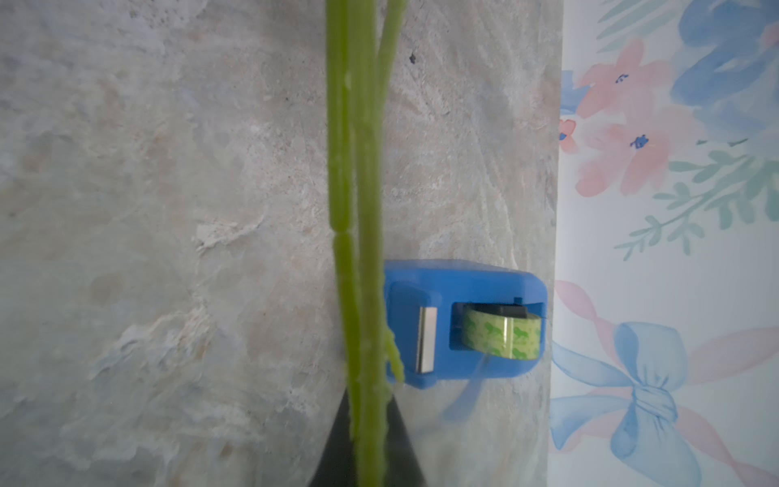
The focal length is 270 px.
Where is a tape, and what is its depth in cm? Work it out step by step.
Pixel: (501, 330)
Edges: (463, 329), (540, 334)
Apparent size = sqrt((540 - 463)^2 + (334 - 329)^2) = 77 px
True size: about 3.7 cm
Distance from the camera = focal length * true size / apparent size = 270 * 3.7 / 77 = 13.0 cm
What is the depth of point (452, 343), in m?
0.137
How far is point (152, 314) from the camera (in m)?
0.092
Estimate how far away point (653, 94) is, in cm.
26.6
